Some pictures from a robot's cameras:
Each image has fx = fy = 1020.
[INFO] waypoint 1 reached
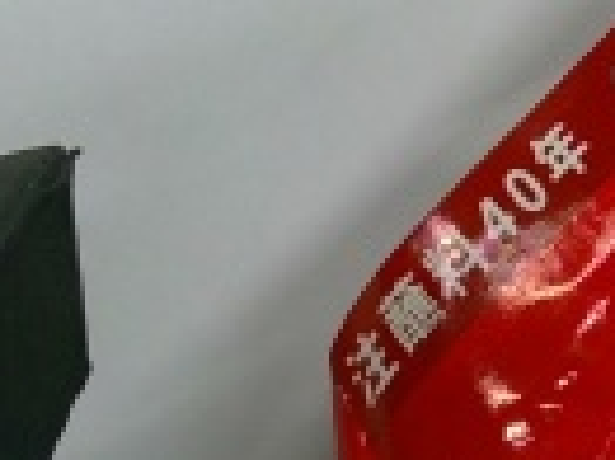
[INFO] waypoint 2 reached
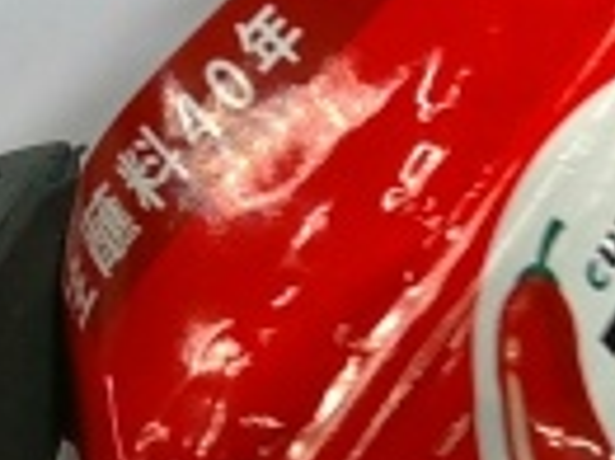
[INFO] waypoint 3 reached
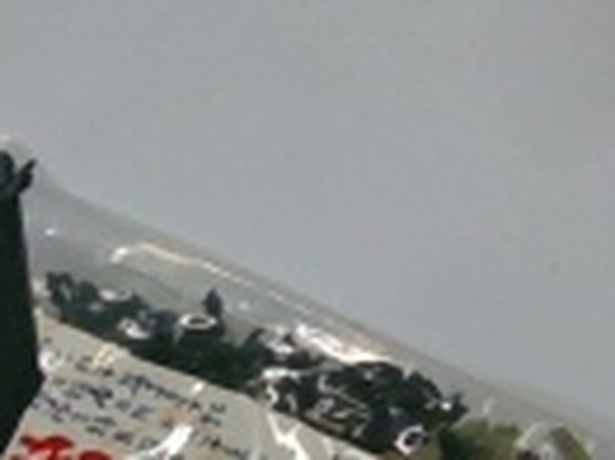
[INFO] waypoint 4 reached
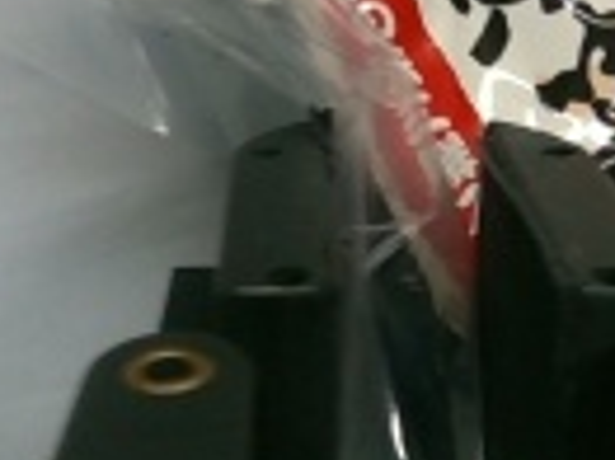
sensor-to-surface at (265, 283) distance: 75 mm
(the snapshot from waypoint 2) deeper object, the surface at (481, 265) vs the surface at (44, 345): The surface at (481, 265)
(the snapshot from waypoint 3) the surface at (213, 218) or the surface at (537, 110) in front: The surface at (213, 218)
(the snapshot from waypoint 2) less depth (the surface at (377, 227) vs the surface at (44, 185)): The surface at (44, 185)
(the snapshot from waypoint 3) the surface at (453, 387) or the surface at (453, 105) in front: The surface at (453, 387)
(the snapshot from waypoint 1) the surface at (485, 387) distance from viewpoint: 118 mm
